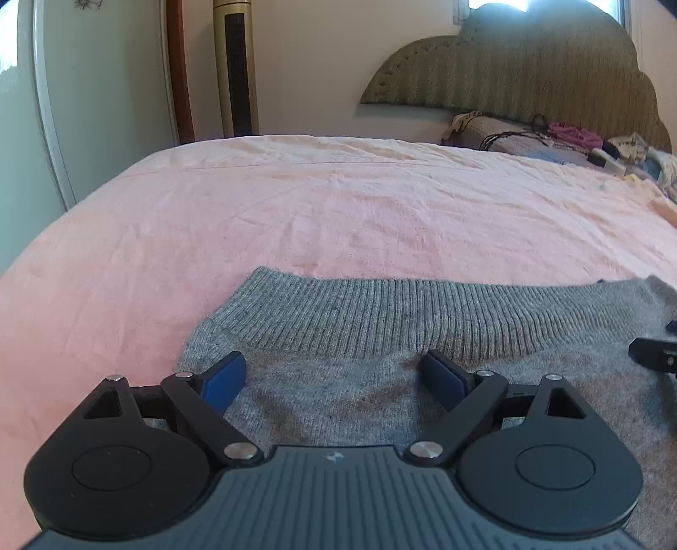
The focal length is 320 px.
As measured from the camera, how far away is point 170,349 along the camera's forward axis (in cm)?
15.7

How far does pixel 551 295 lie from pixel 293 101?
1.20 m

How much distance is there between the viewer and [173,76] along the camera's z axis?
960 mm

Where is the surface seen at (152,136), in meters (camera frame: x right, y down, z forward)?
(-0.674, -0.543, 0.944)

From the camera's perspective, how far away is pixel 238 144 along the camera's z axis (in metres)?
0.48

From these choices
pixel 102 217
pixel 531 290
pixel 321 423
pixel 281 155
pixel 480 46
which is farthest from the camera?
pixel 480 46

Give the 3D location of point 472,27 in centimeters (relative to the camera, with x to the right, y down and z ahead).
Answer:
(53.7, -99.1, 84.2)

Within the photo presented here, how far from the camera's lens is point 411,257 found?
0.23m

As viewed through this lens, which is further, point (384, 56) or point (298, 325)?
point (384, 56)

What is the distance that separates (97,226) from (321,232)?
251 millimetres

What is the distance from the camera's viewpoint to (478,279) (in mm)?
206

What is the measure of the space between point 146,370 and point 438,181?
0.34 meters

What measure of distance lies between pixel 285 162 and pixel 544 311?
1.161 ft

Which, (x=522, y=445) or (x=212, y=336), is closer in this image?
(x=522, y=445)

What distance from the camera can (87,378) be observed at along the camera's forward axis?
134 mm

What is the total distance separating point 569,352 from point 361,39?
124.4 centimetres

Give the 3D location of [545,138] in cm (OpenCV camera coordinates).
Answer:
(73.4, -50.2, 83.7)

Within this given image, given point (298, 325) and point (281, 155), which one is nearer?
point (298, 325)

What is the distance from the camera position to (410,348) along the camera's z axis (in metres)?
0.14

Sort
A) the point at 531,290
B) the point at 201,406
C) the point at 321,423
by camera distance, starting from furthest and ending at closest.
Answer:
the point at 531,290, the point at 321,423, the point at 201,406

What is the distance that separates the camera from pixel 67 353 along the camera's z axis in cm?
14.5

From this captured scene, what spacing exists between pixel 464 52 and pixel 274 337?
1.31 metres

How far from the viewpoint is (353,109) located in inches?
43.71
